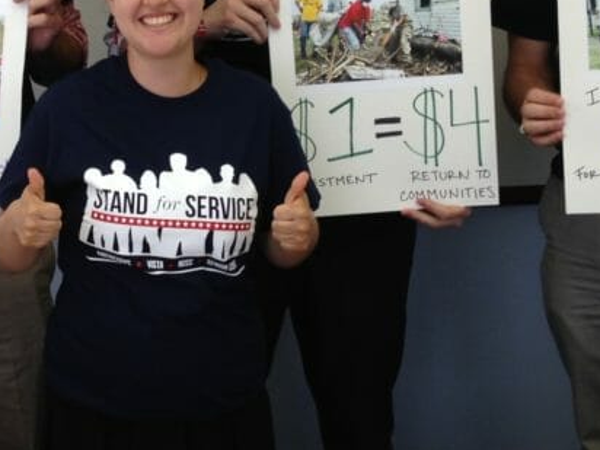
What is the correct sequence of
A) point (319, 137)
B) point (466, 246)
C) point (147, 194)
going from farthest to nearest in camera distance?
1. point (466, 246)
2. point (319, 137)
3. point (147, 194)

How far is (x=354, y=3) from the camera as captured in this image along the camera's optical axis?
189 cm

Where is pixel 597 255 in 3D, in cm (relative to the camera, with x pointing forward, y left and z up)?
(213, -56, -5)

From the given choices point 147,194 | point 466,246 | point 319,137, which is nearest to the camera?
point 147,194

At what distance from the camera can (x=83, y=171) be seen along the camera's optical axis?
163 centimetres

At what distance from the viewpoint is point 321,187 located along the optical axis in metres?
1.93

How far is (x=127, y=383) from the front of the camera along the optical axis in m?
1.65

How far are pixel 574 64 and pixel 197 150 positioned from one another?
2.30 feet

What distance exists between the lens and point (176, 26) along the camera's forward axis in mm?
1650

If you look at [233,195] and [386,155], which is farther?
[386,155]

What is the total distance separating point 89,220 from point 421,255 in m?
1.30

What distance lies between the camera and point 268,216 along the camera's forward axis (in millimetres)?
1752

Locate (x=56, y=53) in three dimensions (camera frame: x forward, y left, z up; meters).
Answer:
(1.93, 0.46, 0.33)

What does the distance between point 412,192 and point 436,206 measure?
47 mm

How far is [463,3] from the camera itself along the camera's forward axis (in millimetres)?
1919

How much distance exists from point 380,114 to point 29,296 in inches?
30.2

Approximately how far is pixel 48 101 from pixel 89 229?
23 centimetres

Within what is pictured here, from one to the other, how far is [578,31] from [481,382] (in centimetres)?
123

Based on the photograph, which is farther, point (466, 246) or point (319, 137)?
point (466, 246)

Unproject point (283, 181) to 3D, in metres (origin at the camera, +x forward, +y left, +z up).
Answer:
(1.73, 0.03, 0.07)

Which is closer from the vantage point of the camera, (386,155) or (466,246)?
(386,155)

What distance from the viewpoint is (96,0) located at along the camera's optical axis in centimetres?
246

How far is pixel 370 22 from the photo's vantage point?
1.89m
